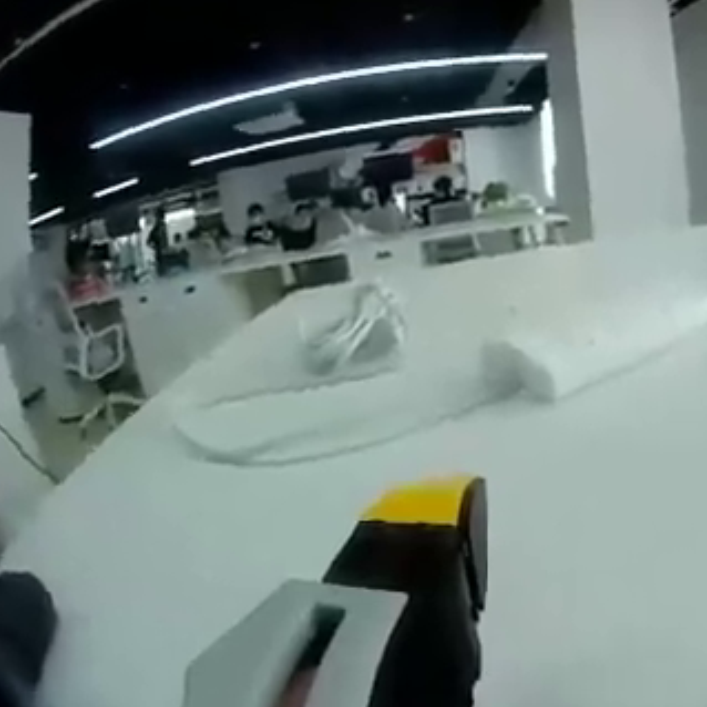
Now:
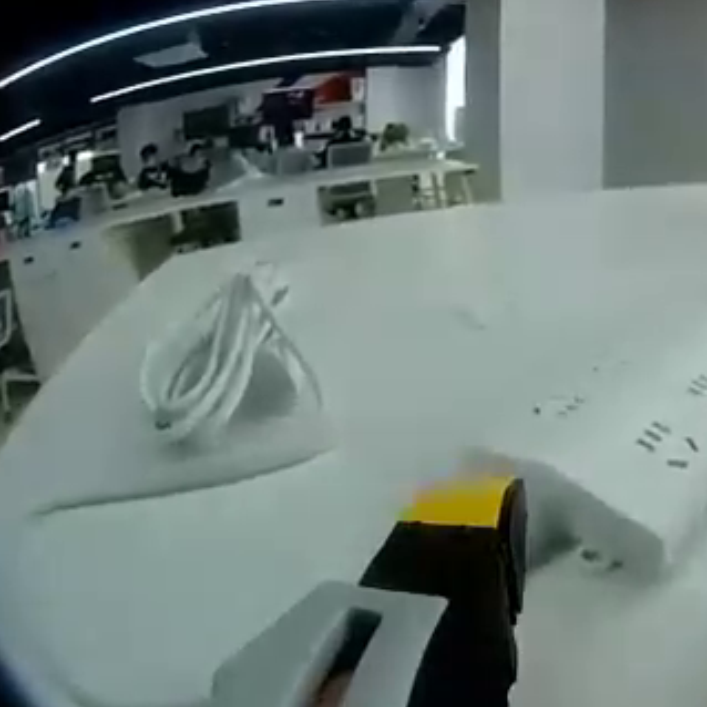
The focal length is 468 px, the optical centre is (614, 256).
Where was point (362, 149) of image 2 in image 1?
[463, 208]
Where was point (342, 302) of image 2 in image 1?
[440, 304]
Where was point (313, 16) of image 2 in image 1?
[404, 84]
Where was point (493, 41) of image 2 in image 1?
[574, 97]
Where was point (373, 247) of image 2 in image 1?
[470, 281]
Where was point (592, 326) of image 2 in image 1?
[597, 308]
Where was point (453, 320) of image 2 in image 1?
[510, 308]
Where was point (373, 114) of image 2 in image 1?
[474, 174]
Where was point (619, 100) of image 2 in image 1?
[701, 146]
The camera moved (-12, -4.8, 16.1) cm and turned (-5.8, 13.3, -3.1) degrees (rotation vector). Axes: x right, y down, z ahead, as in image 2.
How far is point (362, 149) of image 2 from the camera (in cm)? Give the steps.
In image 1: (463, 208)
Lens distortion: too large to triangulate
Depth ≈ 249.6 cm
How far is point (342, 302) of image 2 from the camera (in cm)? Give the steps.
In image 1: (440, 304)
Lens distortion: too large to triangulate
Depth ≈ 34.6 cm
